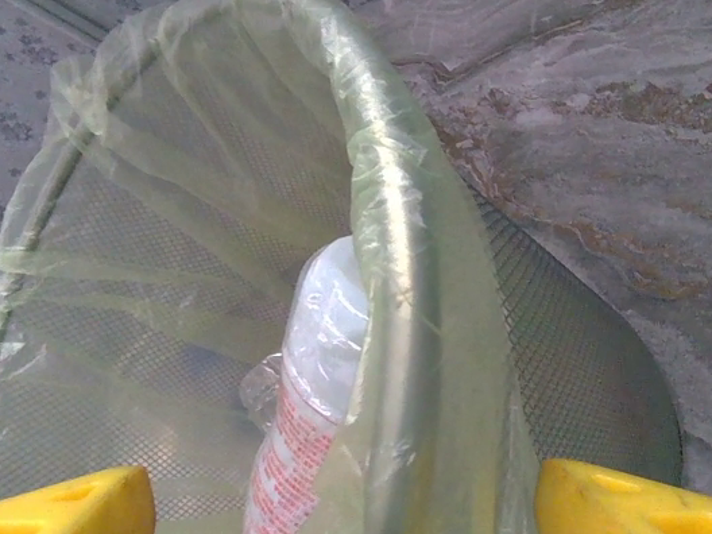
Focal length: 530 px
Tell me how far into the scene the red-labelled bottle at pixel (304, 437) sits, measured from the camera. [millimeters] 133 millimeters
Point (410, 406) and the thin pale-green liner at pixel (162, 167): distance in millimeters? 205 millimeters
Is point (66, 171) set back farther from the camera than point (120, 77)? Yes
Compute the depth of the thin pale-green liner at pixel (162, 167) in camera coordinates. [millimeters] 242 millimeters
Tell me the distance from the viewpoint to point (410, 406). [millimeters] 74 millimeters
